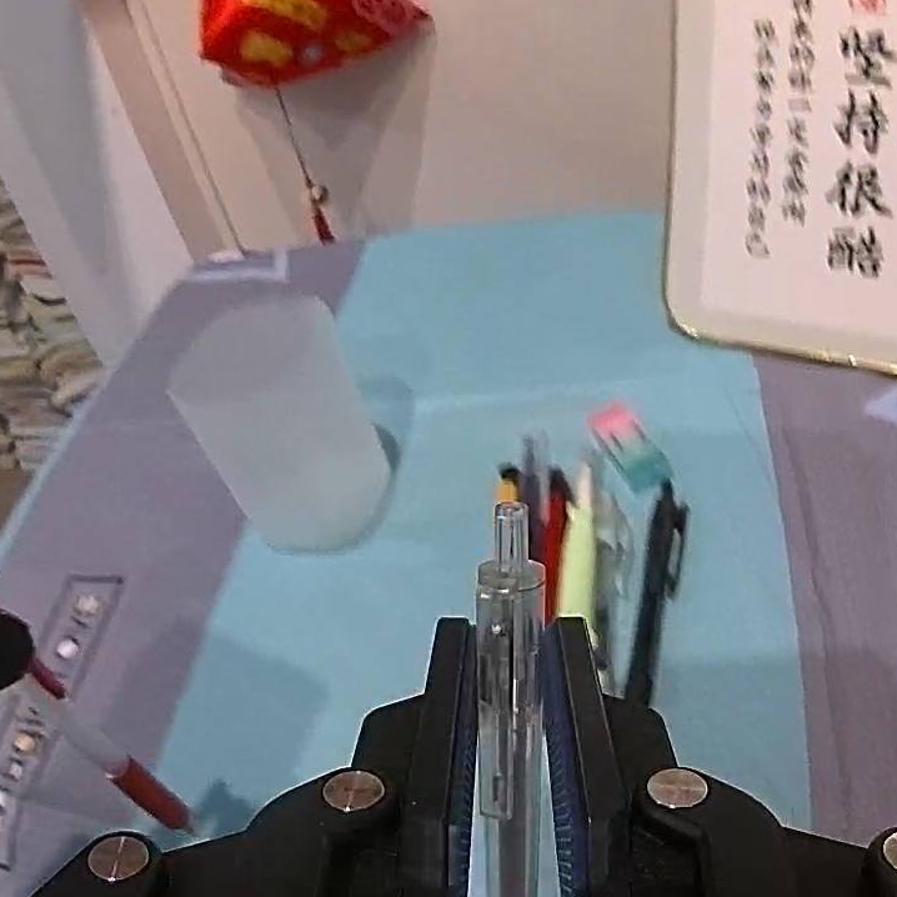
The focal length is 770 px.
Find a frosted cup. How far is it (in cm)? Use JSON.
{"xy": [260, 385], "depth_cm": 30.8}
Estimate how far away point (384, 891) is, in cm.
6.8
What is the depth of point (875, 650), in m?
0.254
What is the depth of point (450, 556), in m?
0.326
